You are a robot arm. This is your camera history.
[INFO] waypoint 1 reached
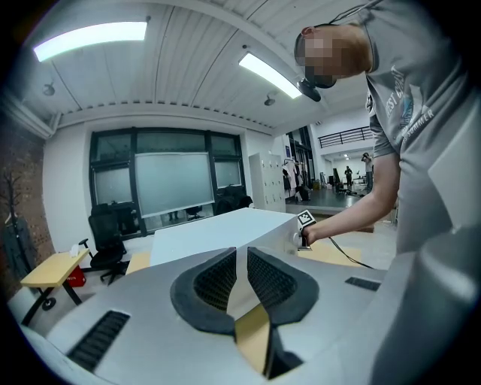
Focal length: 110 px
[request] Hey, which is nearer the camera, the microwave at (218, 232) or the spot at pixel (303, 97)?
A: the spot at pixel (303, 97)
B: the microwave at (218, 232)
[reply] B
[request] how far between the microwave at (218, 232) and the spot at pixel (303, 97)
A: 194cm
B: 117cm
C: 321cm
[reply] C
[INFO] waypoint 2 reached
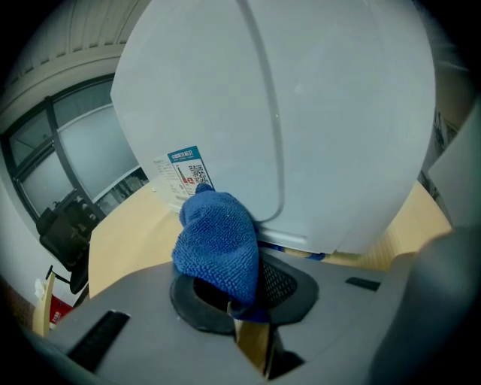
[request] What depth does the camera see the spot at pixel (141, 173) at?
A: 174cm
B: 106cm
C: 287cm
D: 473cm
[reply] A
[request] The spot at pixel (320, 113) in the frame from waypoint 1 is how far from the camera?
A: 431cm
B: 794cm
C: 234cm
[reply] C
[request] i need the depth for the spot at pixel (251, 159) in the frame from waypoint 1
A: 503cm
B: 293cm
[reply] B
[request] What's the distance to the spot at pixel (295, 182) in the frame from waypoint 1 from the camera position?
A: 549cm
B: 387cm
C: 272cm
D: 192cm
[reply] B
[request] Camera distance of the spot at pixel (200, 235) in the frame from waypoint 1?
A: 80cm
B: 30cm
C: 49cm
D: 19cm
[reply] B
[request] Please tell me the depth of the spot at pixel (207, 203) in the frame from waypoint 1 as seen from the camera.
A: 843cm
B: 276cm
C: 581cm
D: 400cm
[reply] B
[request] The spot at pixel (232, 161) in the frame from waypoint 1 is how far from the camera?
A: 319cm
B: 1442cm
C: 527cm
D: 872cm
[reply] A
